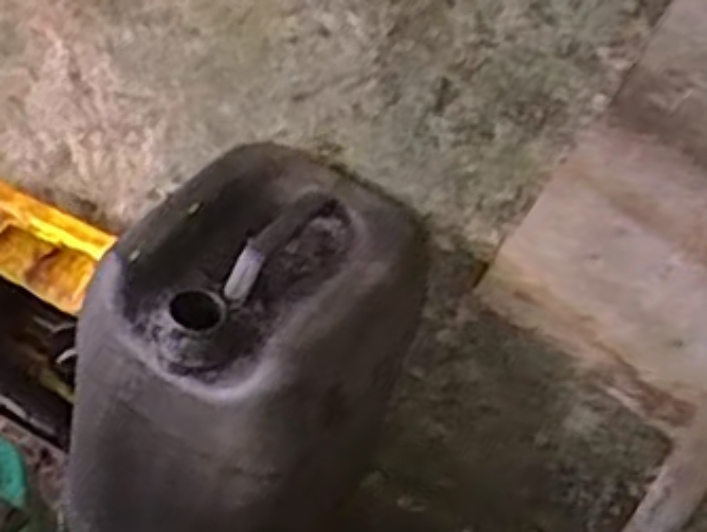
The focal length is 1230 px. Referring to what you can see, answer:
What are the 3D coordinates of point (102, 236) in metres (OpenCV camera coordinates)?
(-0.256, -0.031, 1.244)

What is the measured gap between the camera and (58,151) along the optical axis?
128.5 cm

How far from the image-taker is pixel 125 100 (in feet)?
3.84

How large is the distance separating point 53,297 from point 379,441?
1.246ft

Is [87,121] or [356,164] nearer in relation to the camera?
[356,164]

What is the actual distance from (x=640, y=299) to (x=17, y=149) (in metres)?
0.68

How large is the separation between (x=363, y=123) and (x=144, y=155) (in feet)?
0.81

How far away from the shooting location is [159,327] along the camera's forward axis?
3.083 feet

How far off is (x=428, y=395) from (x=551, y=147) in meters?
0.34

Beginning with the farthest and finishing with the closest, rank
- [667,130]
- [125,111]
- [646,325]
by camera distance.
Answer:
[125,111]
[646,325]
[667,130]

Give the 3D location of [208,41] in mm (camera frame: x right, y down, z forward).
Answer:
(-127, -195, 1077)

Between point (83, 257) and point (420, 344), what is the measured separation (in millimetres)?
357

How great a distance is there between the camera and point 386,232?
1.07 meters

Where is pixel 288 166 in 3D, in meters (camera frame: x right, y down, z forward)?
(-0.057, -0.087, 1.090)

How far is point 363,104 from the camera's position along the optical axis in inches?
41.91

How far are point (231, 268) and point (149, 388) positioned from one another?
120 millimetres

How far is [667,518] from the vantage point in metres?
0.91

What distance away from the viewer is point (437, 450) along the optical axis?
1.29 meters

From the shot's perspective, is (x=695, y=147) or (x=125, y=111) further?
(x=125, y=111)

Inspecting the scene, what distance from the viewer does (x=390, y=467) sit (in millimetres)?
1338

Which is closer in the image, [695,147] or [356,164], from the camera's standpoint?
[695,147]

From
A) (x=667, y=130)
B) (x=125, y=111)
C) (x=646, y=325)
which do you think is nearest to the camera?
(x=667, y=130)

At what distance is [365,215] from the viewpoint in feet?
3.46
